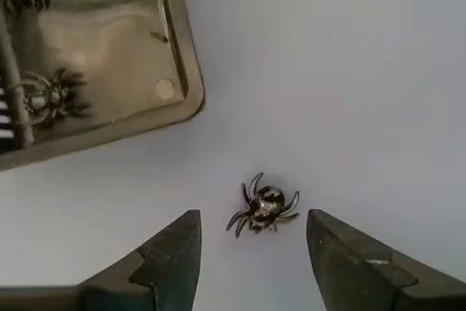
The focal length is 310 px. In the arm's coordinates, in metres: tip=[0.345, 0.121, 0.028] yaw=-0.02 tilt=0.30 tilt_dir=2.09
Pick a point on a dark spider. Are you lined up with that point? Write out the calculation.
Dark spider: at (264, 205)
Going straight down, the gripper lands at: (262, 207)
Error right in the image ≈ 0.000 m
Error up in the image ≈ 0.001 m
Image right, in the arm's axes = (cos(yaw), sin(yaw)) = (cos(-0.02), sin(-0.02)) = (1.000, -0.020)
Image up, in the arm's axes = (-sin(yaw), cos(yaw)) = (0.020, 1.000)
Move = error right × image right + error up × image up = 0.000 × (1.000, -0.020) + 0.001 × (0.020, 1.000) = (0.000, 0.001) m
Goal = tip + move = (0.345, 0.121) + (0.000, 0.001) = (0.345, 0.122) m
Length of the move = √(0.000² + 0.001²) = 0.001 m
Lined up (within 0.02 m)? 0.001 < 0.02, so yes
